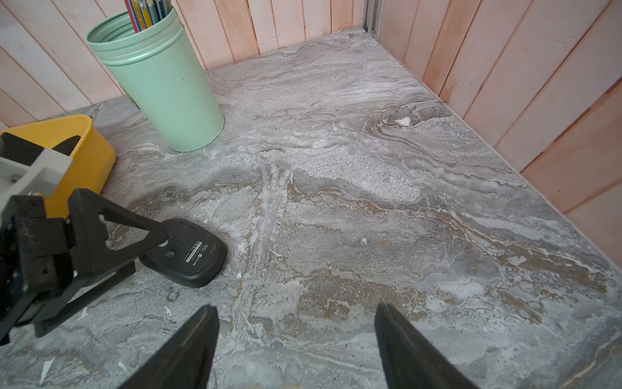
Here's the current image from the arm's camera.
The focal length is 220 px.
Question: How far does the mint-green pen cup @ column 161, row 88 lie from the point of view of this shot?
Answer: ~0.287 metres

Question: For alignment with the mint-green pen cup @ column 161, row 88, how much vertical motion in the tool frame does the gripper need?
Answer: up 0.074 metres

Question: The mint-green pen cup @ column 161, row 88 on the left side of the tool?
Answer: yes

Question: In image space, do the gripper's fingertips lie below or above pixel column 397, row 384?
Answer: above

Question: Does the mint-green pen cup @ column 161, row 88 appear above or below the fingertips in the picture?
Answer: above

